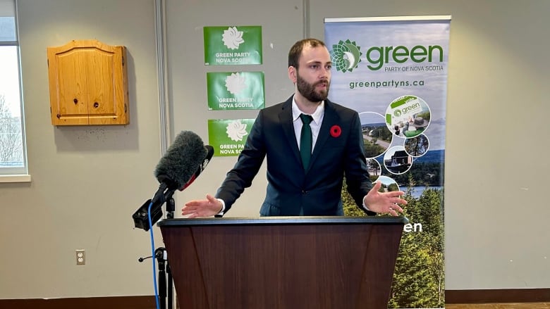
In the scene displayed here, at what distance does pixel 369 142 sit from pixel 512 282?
1768mm

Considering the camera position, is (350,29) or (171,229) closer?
(171,229)

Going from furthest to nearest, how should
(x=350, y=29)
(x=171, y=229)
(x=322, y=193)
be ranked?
(x=350, y=29)
(x=322, y=193)
(x=171, y=229)

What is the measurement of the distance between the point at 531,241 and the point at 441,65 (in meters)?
1.71

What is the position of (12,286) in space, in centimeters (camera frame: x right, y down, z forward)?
(-221, 111, 322)

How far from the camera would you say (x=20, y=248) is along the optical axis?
320cm

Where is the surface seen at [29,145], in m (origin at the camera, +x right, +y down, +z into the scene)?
(-2.00, -0.07, 3.13)

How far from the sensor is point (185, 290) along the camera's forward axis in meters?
1.02

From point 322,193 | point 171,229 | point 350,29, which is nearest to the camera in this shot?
point 171,229

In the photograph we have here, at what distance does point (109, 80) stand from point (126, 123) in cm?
35

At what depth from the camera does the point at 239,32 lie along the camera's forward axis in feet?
9.97

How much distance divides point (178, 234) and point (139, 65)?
2438mm

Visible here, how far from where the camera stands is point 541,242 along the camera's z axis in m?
3.24

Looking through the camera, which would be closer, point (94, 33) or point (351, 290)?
point (351, 290)

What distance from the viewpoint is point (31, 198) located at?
3160 mm

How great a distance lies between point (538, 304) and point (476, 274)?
0.56 meters

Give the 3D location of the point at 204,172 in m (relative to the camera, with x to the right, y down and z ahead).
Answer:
(-0.58, 0.15, 3.13)

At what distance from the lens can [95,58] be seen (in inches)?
118

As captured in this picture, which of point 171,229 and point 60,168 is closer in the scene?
point 171,229

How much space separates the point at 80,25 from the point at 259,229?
9.34ft

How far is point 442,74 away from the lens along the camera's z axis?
294 centimetres

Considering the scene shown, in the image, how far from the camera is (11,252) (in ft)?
10.5

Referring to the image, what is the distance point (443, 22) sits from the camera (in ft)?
9.50
